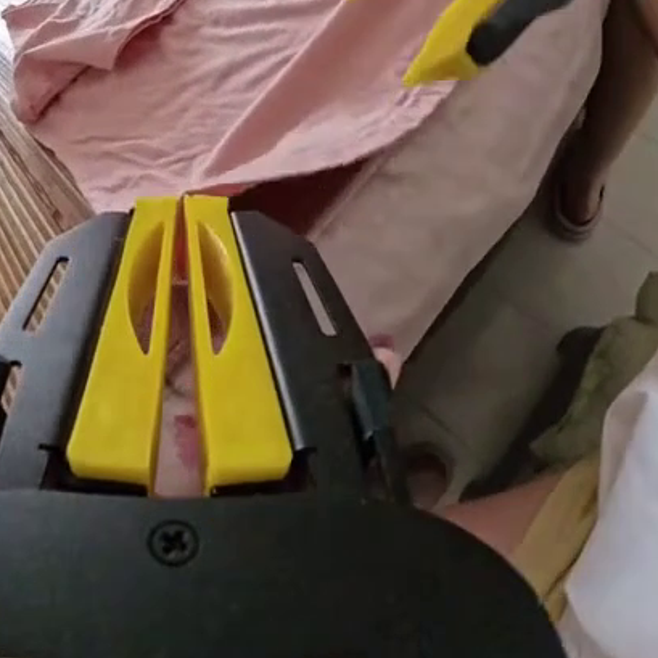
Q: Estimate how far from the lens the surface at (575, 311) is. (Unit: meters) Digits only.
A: 0.896
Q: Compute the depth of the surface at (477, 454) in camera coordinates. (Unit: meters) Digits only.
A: 0.877
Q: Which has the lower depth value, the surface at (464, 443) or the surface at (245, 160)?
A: surface at (245, 160)
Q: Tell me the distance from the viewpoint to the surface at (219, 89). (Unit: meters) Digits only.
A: 0.373
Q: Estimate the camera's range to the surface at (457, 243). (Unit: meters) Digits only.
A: 0.383
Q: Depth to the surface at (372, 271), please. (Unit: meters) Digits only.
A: 0.348
